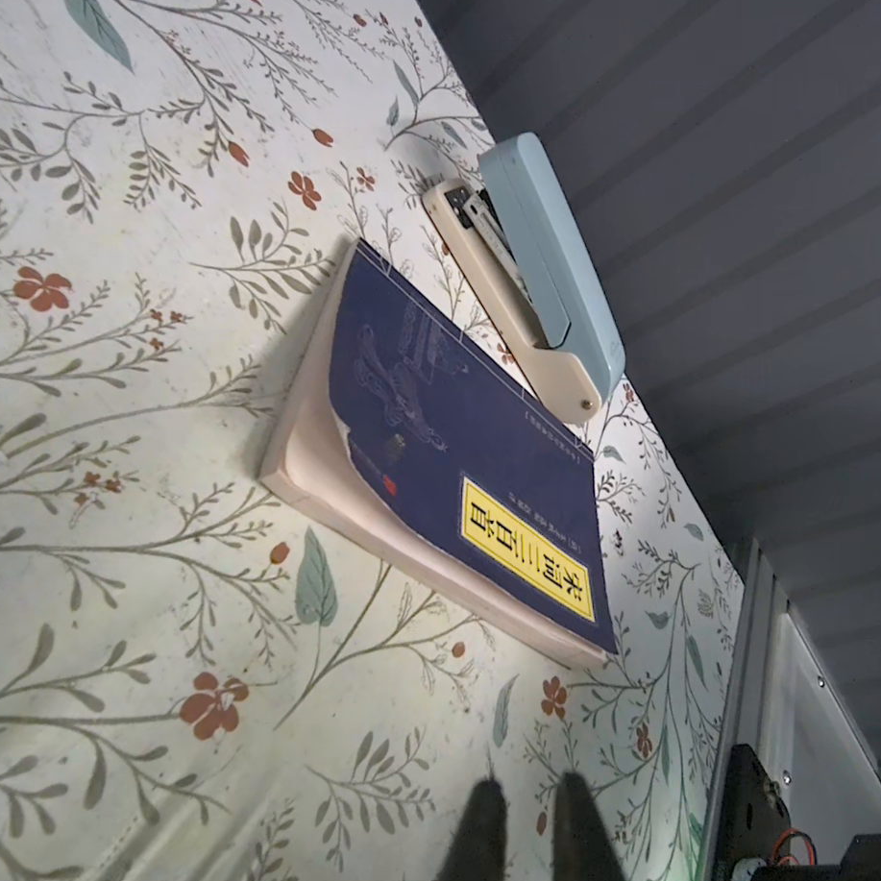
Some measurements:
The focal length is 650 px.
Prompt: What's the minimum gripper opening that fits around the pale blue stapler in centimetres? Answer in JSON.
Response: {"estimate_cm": 6}

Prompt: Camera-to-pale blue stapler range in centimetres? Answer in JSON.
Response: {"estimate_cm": 35}

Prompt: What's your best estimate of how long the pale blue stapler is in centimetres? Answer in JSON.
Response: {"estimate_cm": 13}

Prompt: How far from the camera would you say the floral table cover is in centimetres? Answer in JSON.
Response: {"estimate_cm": 16}

